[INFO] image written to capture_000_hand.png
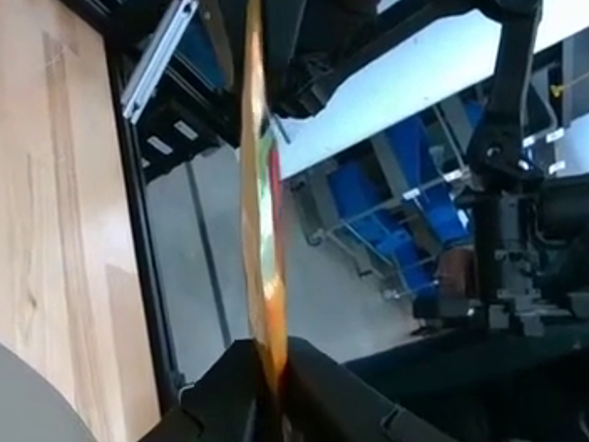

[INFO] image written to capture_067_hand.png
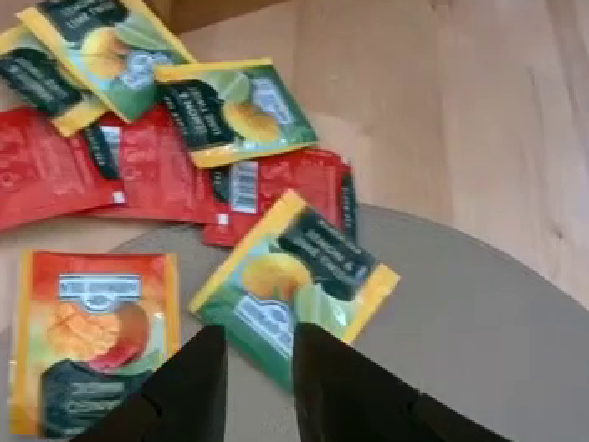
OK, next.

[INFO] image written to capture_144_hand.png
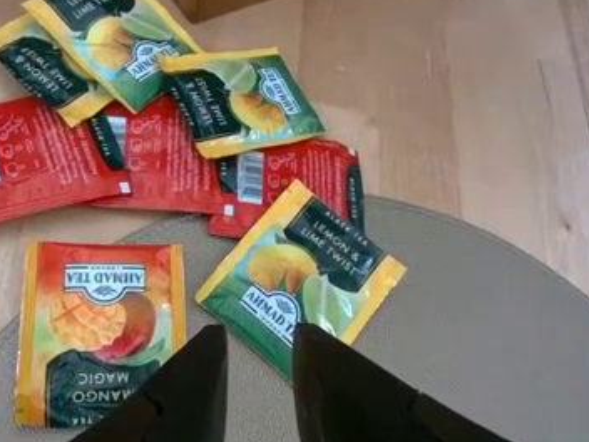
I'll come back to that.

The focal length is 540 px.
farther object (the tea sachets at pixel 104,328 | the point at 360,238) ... The point at 360,238.
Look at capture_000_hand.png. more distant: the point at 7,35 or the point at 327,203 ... The point at 327,203.
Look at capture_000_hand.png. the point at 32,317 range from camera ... 12.9 in.
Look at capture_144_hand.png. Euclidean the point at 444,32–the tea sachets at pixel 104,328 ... 11.2 in.
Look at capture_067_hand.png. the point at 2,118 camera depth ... 9.3 in.
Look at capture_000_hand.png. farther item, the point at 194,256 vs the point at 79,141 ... The point at 194,256.
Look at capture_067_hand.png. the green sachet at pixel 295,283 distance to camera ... 9.5 in.
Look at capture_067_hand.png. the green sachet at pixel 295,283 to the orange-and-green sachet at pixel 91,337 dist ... 3.6 in.
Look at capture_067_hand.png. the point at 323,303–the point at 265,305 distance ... 1.1 in.
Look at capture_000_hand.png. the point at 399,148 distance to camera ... 145.1 in.
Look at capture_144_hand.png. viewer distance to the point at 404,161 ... 12.0 in.
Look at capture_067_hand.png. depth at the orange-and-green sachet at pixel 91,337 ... 8.0 in.
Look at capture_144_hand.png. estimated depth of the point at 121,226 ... 9.2 in.
